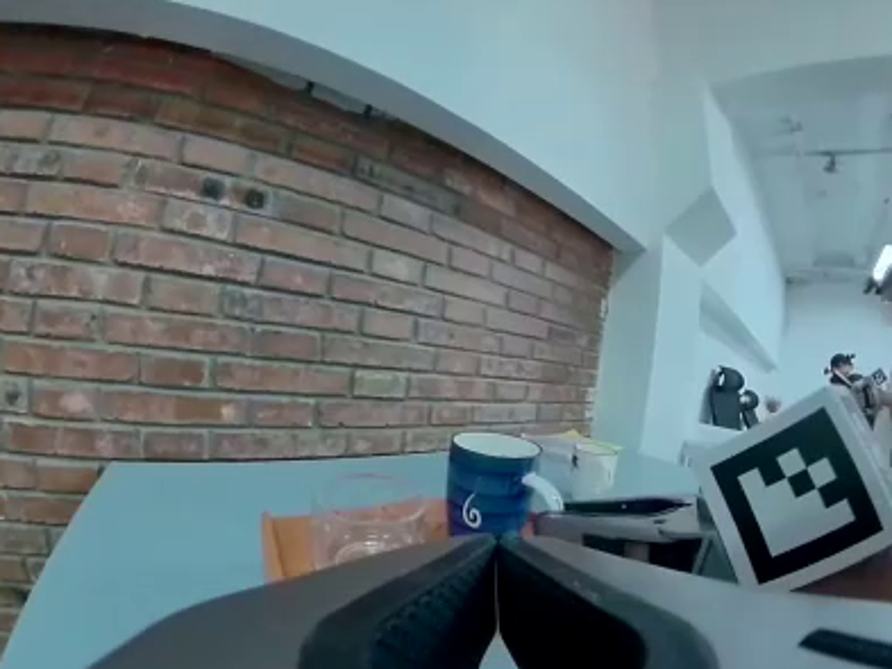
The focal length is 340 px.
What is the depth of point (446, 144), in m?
0.670
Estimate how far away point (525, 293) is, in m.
0.877
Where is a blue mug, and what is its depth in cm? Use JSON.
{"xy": [493, 484], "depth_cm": 24.5}
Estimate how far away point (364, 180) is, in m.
0.573
